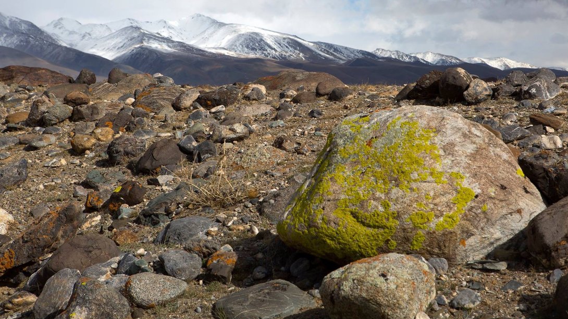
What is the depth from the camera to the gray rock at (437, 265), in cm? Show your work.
Edge pixels: (428, 261), (447, 261)
True span across the line of sight: about 19.8 cm
Span in the image = 447 - 428 = 19 px
Focal length: about 430 px
Distance = focal length * true span / span in the image = 430 * 19.8 / 19 = 448.1 cm
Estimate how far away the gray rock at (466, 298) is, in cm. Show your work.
Edge pixels: (450, 302), (480, 301)
True span across the line of sight: about 26.8 cm
Span in the image = sqrt((480 - 450)^2 + (302 - 301)^2) = 30 px
Distance = focal length * true span / span in the image = 430 * 26.8 / 30 = 384.1 cm
